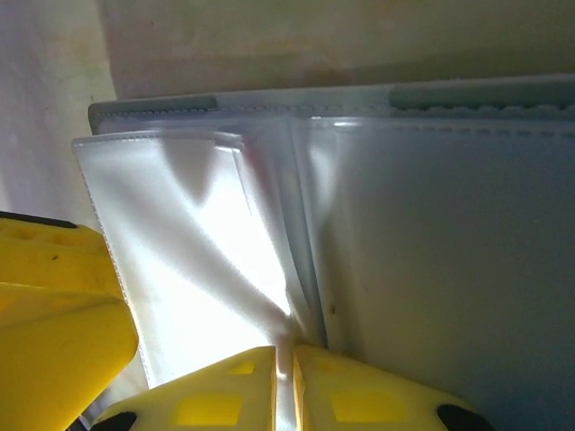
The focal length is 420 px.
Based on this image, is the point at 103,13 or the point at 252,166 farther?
the point at 103,13

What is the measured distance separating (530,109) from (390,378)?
4.9 cm

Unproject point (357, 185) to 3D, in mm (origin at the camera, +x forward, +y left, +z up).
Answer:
(67, -11, 5)

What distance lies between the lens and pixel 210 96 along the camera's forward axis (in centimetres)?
9.1

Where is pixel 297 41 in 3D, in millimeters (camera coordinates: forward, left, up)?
(70, -2, 30)

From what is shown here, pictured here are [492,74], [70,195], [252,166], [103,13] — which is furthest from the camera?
[70,195]

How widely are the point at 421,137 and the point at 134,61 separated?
85 millimetres

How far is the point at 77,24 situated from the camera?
12.7 cm

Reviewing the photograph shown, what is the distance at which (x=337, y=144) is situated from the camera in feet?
0.221

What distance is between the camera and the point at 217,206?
0.086 m

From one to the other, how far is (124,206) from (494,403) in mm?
89

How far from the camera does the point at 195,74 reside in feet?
0.306

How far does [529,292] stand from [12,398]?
90mm

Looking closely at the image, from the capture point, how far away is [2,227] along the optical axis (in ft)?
0.420

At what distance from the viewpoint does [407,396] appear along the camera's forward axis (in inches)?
2.68

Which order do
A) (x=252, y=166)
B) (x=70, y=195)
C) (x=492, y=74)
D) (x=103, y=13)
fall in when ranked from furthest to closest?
1. (x=70, y=195)
2. (x=103, y=13)
3. (x=252, y=166)
4. (x=492, y=74)

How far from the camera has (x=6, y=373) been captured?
7.7 centimetres

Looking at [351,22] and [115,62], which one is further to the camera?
[115,62]

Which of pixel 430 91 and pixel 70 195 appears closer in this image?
pixel 430 91

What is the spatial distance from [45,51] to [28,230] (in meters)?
0.072

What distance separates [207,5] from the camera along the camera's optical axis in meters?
0.083

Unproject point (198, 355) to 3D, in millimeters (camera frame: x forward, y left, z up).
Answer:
(112, 24, -37)

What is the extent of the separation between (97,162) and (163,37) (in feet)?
0.112
